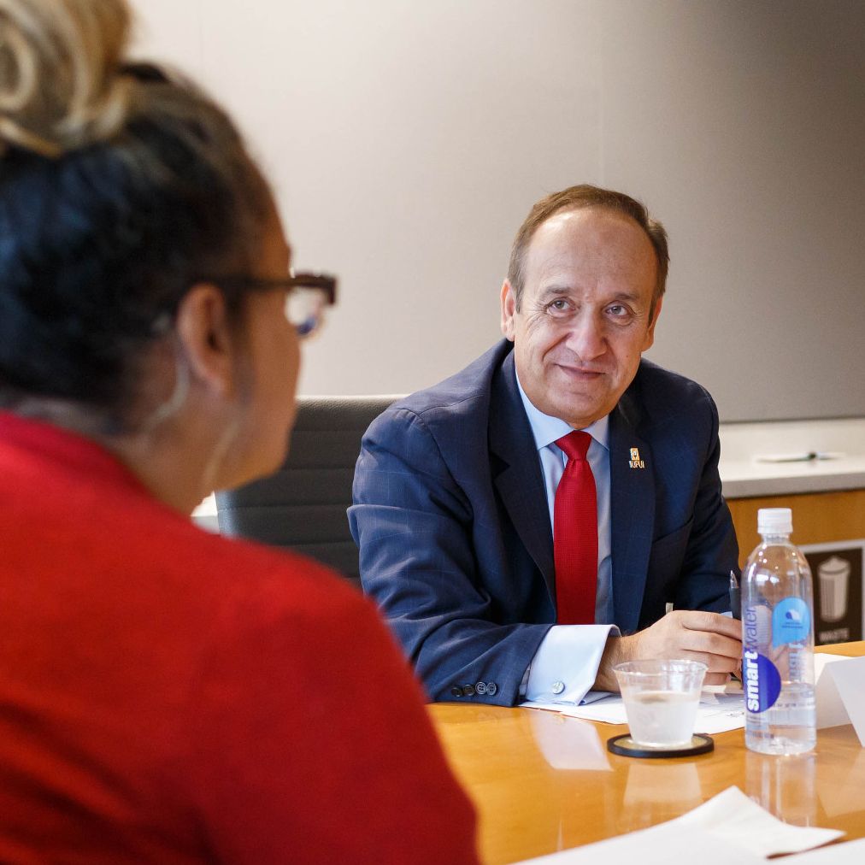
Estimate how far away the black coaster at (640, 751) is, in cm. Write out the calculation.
Opposite edges: (607, 746), (714, 746)
True size ≈ 11.0 cm
Apparent size = 714 - 607 = 107 px
Focal length ≈ 1130 px
Distance from the camera = focal length · true size / apparent size = 1130 · 11.0 / 107 = 116.2 cm
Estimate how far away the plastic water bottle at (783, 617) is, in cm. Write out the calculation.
Opposite edges: (775, 507), (780, 755)
True size ≈ 25.6 cm
Apparent size = √((780 - 775)² + (755 - 507)²) = 248 px
Distance from the camera = focal length · true size / apparent size = 1130 · 25.6 / 248 = 116.6 cm
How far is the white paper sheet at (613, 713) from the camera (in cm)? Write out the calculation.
Opposite edges: (523, 706), (744, 706)
True size ≈ 26.2 cm
Apparent size = 744 - 523 = 221 px
Distance from the camera = focal length · true size / apparent size = 1130 · 26.2 / 221 = 134.0 cm
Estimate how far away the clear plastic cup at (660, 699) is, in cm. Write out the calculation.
Opposite edges: (614, 670), (706, 670)
True size ≈ 9.6 cm
Apparent size = 706 - 614 = 92 px
Distance from the camera = focal length · true size / apparent size = 1130 · 9.6 / 92 = 117.9 cm
